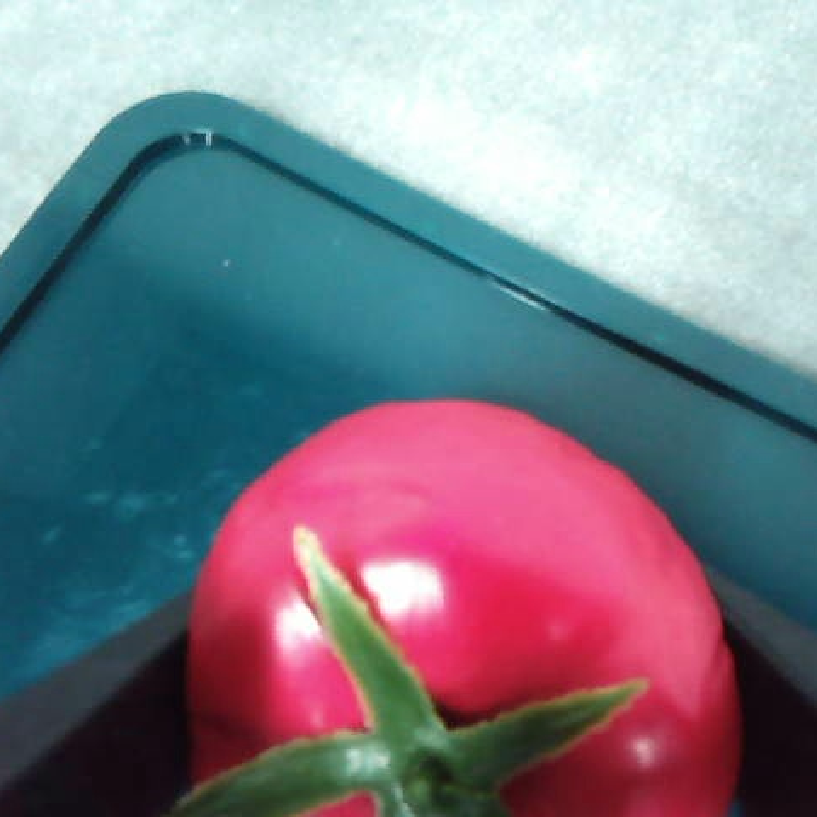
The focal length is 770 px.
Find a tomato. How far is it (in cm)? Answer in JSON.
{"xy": [519, 569], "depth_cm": 8.4}
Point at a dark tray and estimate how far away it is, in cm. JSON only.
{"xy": [220, 288], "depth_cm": 17.5}
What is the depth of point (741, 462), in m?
0.16
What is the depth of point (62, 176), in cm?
18.9
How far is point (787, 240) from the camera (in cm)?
17.3
